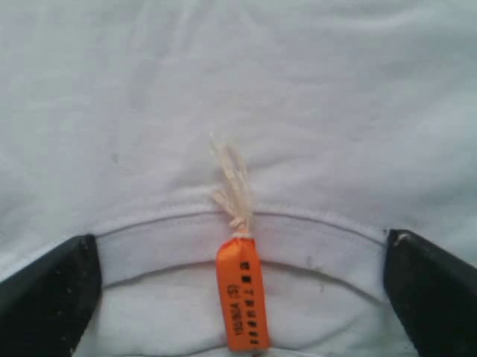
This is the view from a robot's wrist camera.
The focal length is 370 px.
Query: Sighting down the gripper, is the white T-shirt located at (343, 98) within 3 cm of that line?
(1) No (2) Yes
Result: 1
